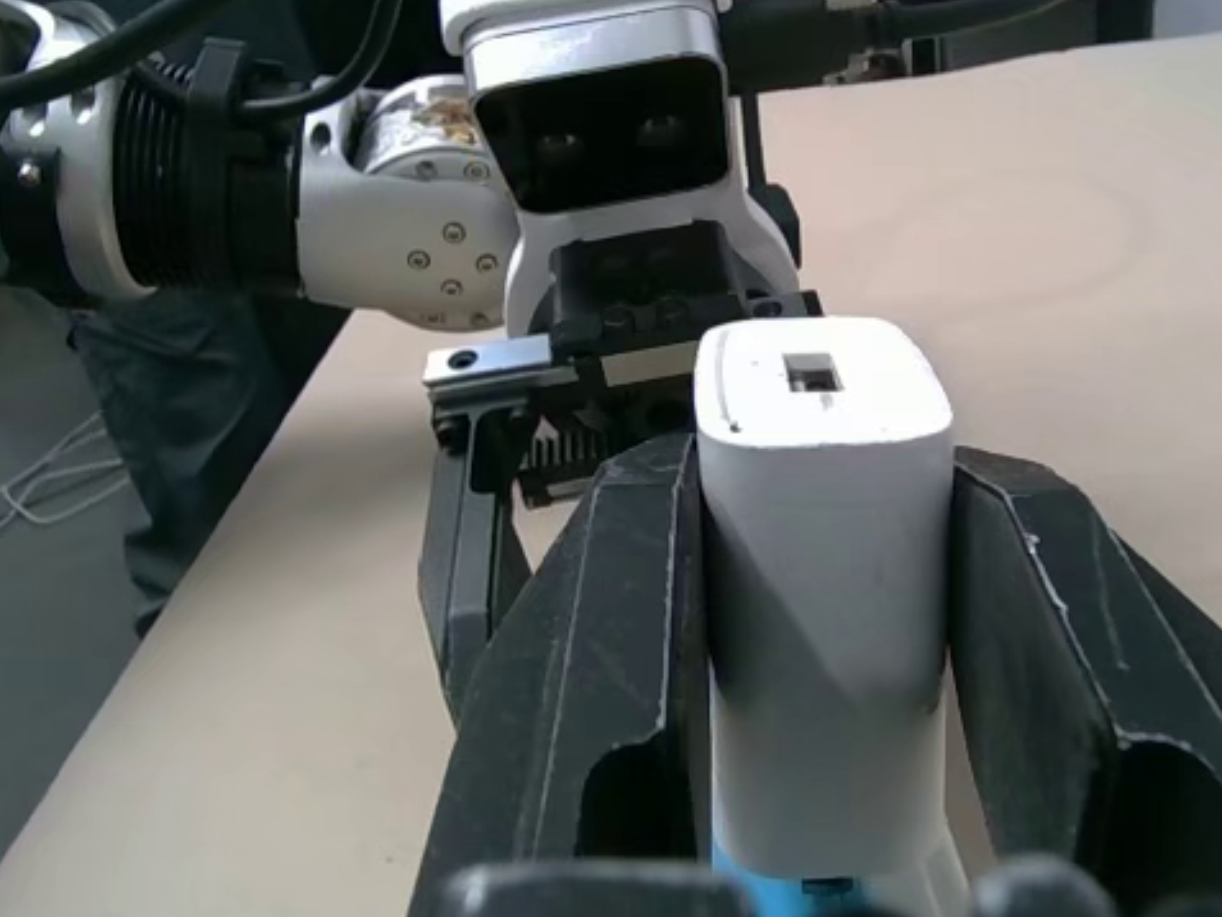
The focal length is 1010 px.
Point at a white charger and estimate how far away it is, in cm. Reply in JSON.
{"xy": [826, 416], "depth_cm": 8.4}
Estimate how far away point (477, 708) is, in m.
0.06
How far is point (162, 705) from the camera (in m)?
0.21
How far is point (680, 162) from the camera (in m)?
0.18
